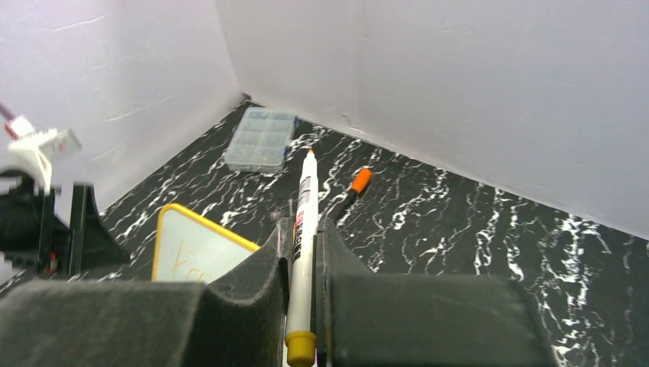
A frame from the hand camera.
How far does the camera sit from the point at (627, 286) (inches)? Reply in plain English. The camera is 21.1 inches from the point at (627, 286).
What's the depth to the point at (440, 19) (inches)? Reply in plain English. Roughly 22.4 inches.
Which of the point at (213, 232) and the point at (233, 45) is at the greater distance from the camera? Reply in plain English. It's the point at (233, 45).
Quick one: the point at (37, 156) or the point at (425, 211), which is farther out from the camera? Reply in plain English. That's the point at (425, 211).
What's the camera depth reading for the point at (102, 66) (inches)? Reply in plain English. 25.9 inches or so.
